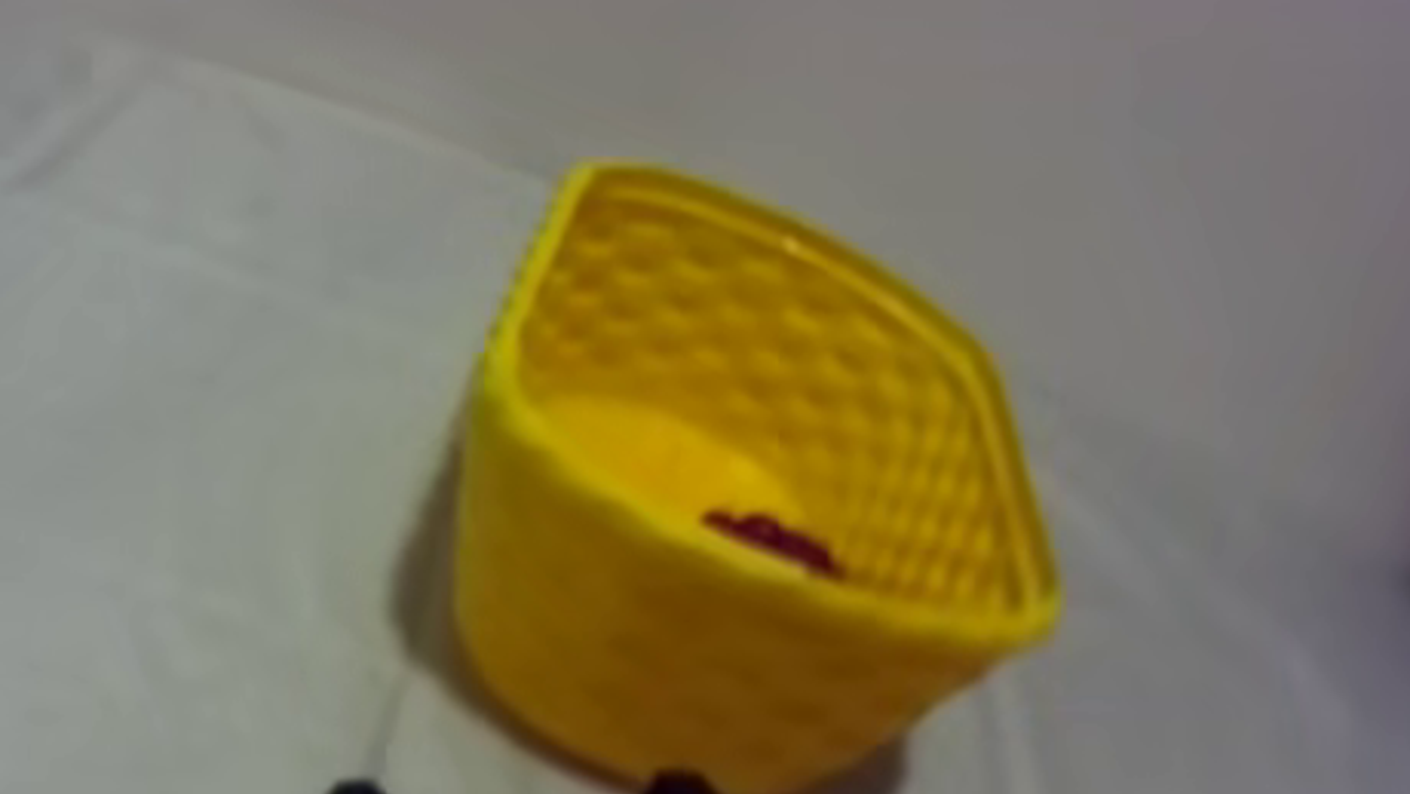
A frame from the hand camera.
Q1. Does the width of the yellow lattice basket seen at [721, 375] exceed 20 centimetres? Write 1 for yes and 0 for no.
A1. 0

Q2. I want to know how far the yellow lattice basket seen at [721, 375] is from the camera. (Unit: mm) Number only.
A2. 491

